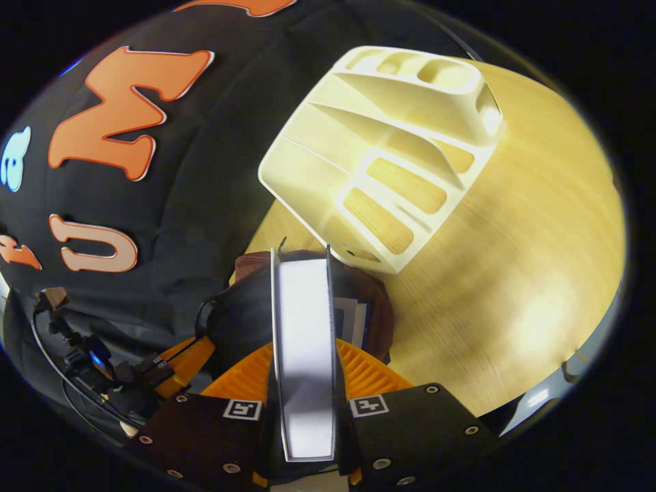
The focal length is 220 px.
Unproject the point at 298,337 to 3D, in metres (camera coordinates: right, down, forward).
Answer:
(-0.015, 0.055, 0.107)

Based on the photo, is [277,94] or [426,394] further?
[277,94]

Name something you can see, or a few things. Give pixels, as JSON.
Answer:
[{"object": "light wooden table", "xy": [514, 273]}]

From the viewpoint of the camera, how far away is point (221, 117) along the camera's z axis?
339 millimetres

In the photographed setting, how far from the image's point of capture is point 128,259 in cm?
40.6

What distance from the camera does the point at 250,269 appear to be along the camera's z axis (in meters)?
0.442

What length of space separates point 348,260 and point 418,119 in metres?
0.307

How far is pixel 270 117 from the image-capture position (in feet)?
1.324

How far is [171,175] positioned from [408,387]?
1.762 feet

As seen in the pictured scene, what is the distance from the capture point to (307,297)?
11.6cm

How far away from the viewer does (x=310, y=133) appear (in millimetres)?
310

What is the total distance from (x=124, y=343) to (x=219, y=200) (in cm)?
73.0

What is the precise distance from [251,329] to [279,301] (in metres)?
0.147

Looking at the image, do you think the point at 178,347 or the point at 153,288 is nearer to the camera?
the point at 178,347

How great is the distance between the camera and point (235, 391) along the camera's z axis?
0.236ft

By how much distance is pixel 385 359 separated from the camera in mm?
283

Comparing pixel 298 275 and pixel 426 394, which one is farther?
pixel 298 275

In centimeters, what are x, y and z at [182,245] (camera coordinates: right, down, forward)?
(-39.5, -0.3, 50.7)
